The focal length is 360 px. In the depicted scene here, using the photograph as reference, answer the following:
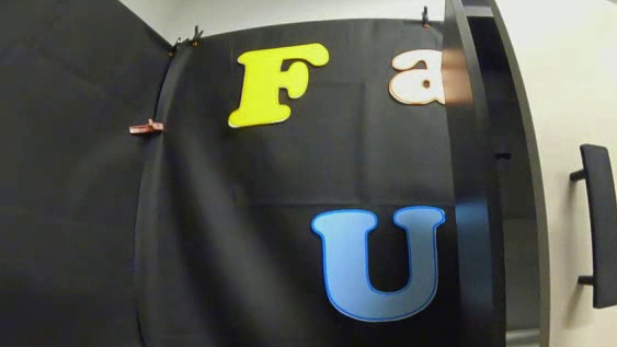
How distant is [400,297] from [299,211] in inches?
13.32

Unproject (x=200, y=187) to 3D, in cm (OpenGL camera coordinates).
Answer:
(-29.3, -3.1, -91.7)

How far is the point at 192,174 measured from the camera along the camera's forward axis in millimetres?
929

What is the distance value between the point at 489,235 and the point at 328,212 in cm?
53.3

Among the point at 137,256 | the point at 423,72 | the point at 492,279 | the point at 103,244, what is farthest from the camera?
the point at 423,72

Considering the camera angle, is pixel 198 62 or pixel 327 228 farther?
pixel 198 62

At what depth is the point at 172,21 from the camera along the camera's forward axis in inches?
47.22

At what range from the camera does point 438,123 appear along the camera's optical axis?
0.887m

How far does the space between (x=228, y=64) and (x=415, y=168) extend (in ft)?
2.247

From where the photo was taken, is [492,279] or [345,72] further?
[345,72]

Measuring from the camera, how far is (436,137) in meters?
0.872

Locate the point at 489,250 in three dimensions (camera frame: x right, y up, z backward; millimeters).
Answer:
(193, -88, -330)

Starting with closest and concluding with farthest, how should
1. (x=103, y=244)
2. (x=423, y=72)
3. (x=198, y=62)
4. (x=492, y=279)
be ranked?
(x=492, y=279)
(x=103, y=244)
(x=423, y=72)
(x=198, y=62)

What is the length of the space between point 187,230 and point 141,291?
224 millimetres

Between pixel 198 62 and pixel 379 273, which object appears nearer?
pixel 379 273

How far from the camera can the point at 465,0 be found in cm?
45.5

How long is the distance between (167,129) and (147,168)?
0.464ft

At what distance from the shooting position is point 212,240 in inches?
34.40

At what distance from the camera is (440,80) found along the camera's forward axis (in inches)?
36.93

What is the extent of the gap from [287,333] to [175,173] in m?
0.571

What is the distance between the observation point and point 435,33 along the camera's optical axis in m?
1.014

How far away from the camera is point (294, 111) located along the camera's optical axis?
0.961 meters

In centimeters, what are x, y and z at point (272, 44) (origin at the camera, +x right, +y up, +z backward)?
(-13.4, 47.8, -106.4)
